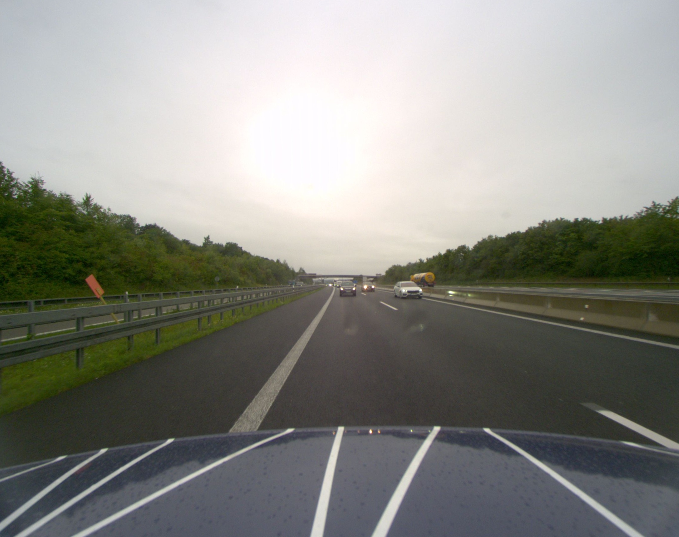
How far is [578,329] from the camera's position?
339 inches

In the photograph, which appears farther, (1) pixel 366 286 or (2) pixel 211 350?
(1) pixel 366 286

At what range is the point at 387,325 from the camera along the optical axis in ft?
34.3

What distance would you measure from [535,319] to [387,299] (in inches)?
549

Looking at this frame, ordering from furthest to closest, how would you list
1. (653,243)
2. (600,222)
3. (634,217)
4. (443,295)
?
1. (600,222)
2. (634,217)
3. (653,243)
4. (443,295)

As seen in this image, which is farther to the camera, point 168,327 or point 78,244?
point 78,244

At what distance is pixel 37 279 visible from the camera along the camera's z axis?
69.3 ft

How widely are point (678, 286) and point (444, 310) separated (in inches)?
1585

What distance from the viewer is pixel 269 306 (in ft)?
64.9

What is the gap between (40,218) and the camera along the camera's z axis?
76.2 feet

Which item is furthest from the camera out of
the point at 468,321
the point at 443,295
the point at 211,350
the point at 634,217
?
the point at 634,217

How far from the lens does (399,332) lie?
9036 mm

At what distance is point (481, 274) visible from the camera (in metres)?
72.9

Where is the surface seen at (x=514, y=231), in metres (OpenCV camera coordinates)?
(42.04, -8.68, 68.48)

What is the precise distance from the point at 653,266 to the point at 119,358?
2246 inches

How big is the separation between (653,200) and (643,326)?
1950 inches

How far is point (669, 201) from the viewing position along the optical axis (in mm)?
39104

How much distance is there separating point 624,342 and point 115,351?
41.6 feet

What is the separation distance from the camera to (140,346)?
854cm

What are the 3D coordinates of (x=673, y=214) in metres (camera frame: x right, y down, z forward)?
(45.99, -7.37, 39.30)

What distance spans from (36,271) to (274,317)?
787 inches

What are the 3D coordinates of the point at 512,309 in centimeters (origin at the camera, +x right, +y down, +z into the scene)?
(789, 188, 1278)

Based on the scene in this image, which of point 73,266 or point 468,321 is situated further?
point 73,266
